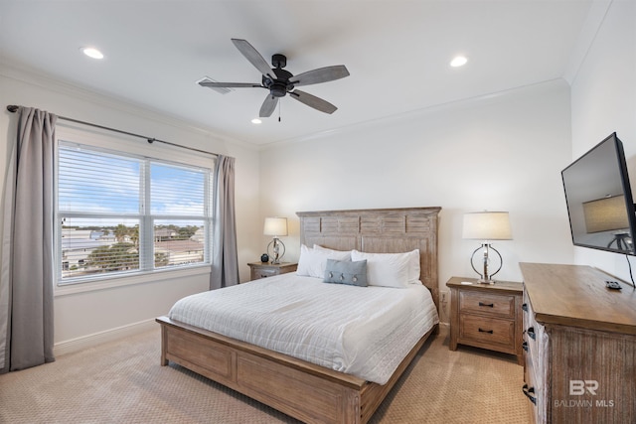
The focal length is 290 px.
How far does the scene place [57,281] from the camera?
301 centimetres

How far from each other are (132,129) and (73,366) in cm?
266

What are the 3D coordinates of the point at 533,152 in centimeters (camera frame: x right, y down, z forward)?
(234, -65, 314)

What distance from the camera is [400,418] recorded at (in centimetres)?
198

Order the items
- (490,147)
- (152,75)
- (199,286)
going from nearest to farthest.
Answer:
(152,75) → (490,147) → (199,286)

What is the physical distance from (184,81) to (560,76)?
12.4 ft

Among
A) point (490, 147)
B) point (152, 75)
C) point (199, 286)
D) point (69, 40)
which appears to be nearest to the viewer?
point (69, 40)

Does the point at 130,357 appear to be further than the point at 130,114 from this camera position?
No

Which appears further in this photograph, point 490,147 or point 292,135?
point 292,135

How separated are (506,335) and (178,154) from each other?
4536mm

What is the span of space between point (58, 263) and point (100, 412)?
1764mm

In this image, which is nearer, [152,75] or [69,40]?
[69,40]

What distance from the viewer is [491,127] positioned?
11.0ft

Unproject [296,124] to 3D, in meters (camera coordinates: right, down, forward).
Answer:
(-0.31, -1.28, 4.24)

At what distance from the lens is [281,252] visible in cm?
516

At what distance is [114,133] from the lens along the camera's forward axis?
3.46 m

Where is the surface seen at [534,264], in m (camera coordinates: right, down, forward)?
(1.77, 0.43, 2.36)

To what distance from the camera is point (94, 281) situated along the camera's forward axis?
3.25 metres

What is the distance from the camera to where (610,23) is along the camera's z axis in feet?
6.16

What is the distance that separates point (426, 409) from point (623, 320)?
154 centimetres

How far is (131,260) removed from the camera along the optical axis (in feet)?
12.0

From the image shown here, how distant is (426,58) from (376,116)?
4.59 feet

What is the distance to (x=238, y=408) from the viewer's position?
2.12 m
